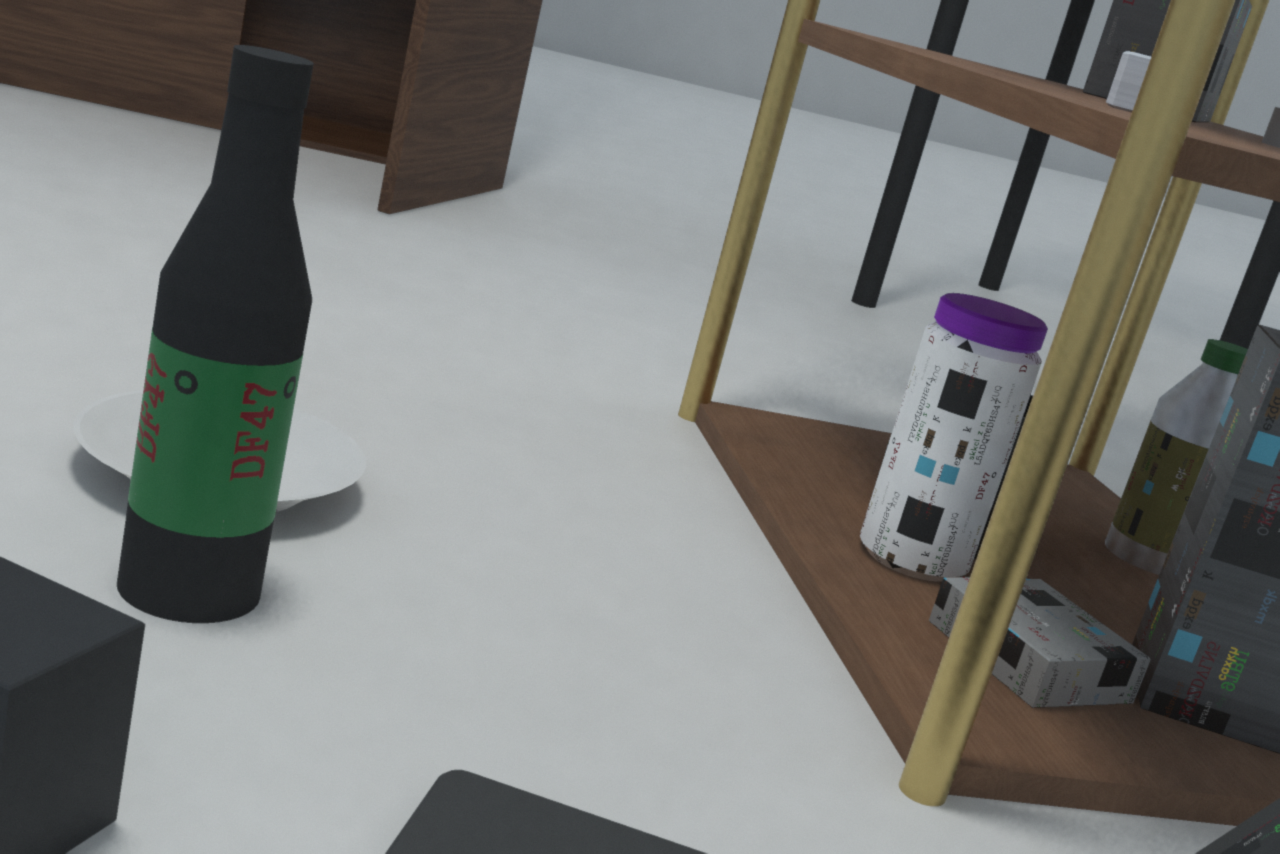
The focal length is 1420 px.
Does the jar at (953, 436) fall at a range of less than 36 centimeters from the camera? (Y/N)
N
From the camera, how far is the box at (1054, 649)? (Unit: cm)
Somewhere near 67.7 centimeters.
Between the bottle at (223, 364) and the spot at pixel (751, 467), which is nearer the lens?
The bottle at (223, 364) sits closer.
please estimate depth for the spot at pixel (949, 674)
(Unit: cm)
58.0 centimeters or so.
